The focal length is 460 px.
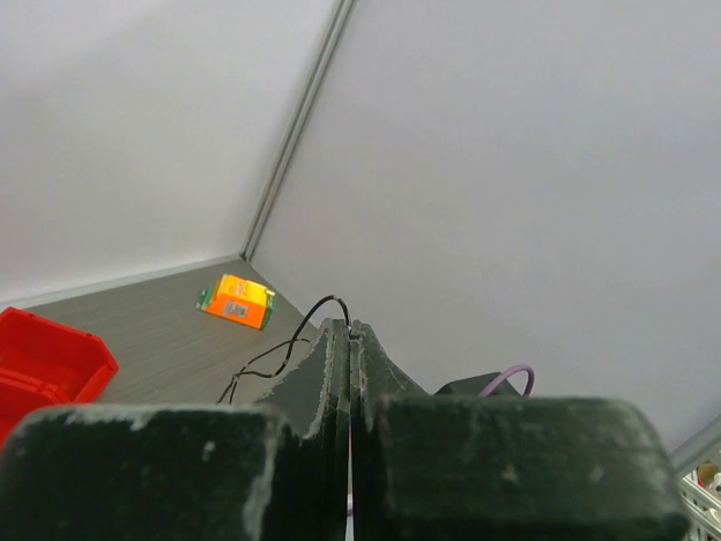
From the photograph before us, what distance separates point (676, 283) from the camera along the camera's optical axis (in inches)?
28.95

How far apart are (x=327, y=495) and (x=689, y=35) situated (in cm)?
87.5

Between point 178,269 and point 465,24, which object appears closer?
point 465,24

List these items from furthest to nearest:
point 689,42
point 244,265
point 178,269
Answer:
point 244,265 > point 178,269 > point 689,42

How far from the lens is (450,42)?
0.864 metres

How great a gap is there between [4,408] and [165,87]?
0.557 metres

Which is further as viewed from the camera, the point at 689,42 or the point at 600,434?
the point at 689,42

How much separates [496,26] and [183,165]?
652 millimetres

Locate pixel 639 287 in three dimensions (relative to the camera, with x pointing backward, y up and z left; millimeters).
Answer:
(-764, -29, -473)

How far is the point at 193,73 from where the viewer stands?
805 mm

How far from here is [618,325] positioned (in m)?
0.791

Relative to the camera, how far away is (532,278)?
33.76 inches

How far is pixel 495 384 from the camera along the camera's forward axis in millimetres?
519

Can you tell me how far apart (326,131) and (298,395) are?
1028mm

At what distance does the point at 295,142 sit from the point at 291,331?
0.449m

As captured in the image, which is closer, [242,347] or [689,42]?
[689,42]

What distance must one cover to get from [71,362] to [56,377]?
3.0cm

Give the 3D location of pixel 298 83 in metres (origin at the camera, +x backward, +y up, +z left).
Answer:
(-1.020, 0.419, 0.139)

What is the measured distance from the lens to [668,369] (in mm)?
761

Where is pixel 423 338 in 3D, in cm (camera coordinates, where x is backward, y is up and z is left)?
(-100.4, -15.0, -13.9)

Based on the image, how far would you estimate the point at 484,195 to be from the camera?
0.879 meters

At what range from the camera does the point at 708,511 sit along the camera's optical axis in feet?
3.792

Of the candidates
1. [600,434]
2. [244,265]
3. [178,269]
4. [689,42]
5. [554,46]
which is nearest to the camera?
[600,434]
